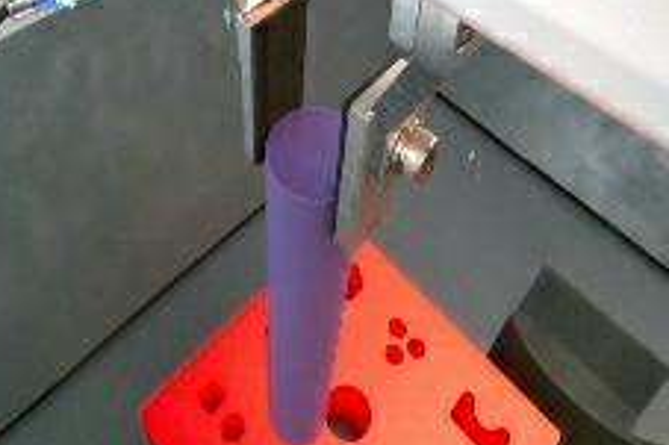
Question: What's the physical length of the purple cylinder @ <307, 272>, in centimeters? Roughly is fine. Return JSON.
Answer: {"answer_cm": 14}

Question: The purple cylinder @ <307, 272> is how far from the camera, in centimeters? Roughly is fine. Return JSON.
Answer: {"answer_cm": 17}

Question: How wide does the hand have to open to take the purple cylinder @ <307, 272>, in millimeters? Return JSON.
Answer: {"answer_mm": 29}

